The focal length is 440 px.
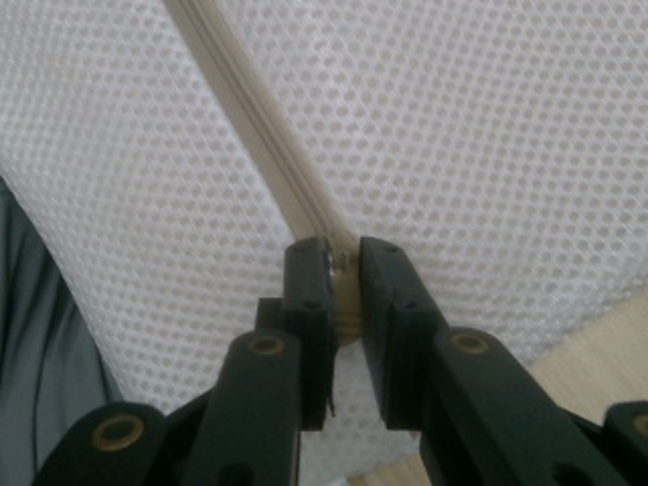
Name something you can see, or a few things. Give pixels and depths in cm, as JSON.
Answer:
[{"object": "zipper", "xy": [250, 112], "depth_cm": 11.9}]

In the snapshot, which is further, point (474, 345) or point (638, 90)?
point (638, 90)

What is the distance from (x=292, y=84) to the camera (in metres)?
0.120

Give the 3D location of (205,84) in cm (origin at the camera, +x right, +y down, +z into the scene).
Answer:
(-3.3, -4.4, 12.1)

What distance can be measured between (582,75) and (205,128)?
0.108 metres

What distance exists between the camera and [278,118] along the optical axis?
0.119 meters

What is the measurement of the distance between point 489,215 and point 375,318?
0.054 metres

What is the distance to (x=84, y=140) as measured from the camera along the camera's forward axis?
13.0 cm

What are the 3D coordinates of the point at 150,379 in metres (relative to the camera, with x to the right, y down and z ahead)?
(-0.048, 0.038, 0.118)

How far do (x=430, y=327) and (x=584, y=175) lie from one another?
0.081m

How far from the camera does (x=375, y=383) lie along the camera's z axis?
0.086 metres

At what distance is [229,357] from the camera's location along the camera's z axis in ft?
0.217

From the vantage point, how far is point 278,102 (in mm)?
120

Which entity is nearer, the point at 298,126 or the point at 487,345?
the point at 487,345

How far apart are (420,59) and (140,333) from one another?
10.9 cm

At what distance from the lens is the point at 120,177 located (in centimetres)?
12.2

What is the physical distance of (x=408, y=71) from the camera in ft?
0.404
